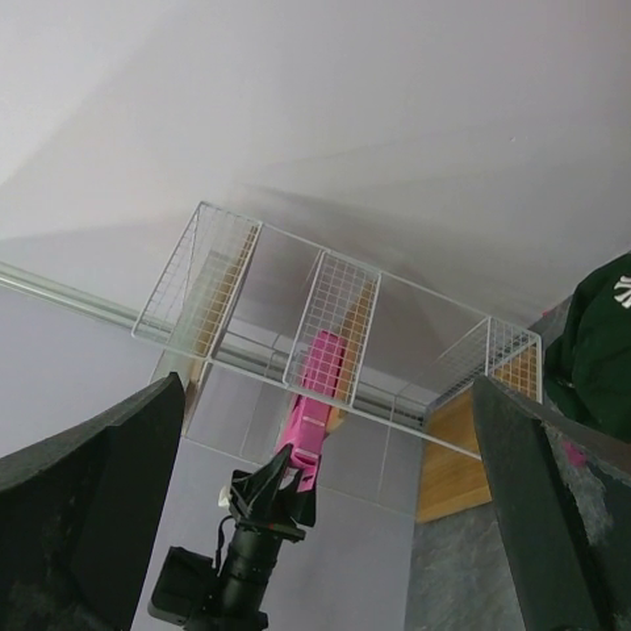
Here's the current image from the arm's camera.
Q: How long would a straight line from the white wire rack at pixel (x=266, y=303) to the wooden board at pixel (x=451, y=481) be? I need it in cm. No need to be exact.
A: The distance is about 40 cm.
